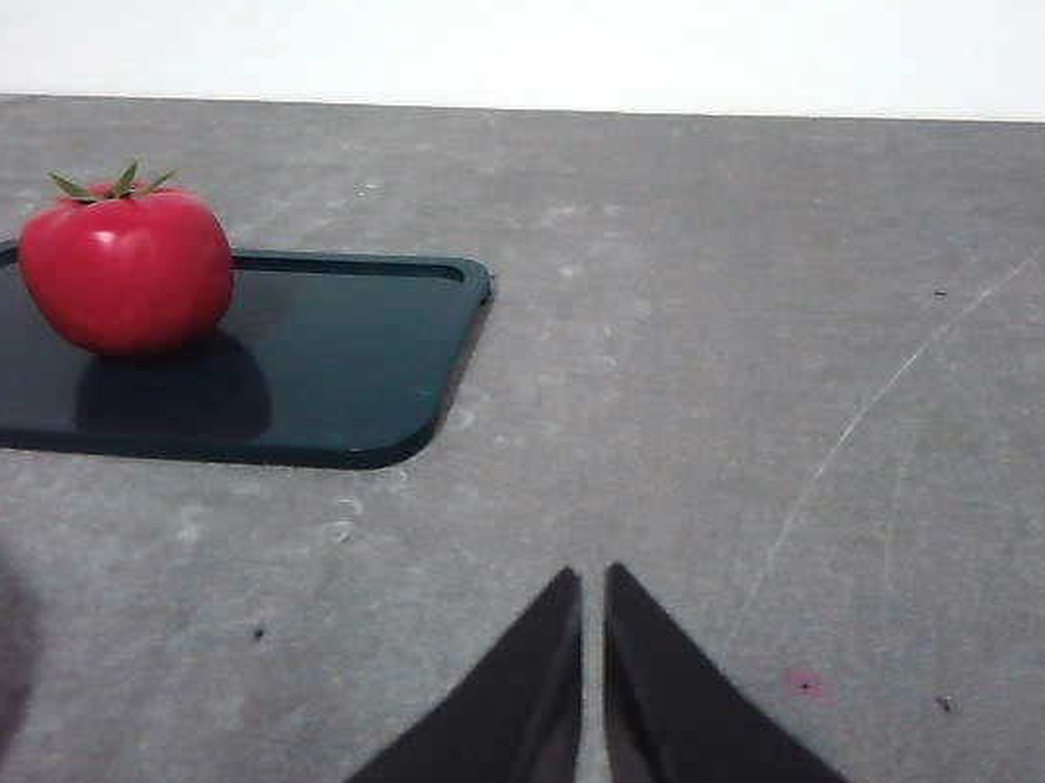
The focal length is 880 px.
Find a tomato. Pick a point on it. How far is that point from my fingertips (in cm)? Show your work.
Where the fingertips would meet: at (594, 595), depth: about 12.3 cm
Tomato: at (127, 264), depth: about 34.2 cm
Ahead = object depth - fingertip depth = 34.2 - 12.3 = 21.9 cm
Right of the fingertips: about -17.8 cm
Down from the fingertips: about -7.6 cm
Distance = sqrt(ahead^2 + right^2 + down^2) = sqrt(21.9^2 + (-17.8)^2 + (-7.6)^2) = 29.2 cm
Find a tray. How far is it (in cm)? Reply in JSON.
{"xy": [331, 362], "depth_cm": 38.1}
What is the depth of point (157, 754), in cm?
23.1
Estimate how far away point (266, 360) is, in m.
0.38
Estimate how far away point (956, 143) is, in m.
0.63
